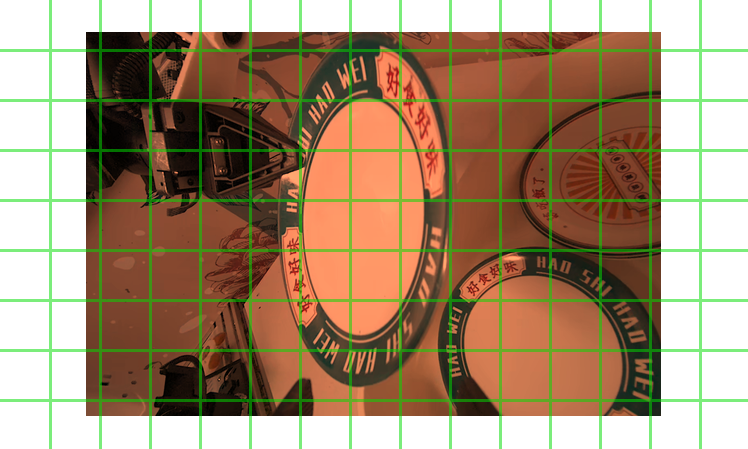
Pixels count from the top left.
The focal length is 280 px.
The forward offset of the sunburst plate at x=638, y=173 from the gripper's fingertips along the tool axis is 0.210 meters.
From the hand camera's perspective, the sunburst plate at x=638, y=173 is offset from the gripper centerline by 0.015 meters up.
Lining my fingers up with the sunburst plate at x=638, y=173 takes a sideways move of 0.252 meters right.
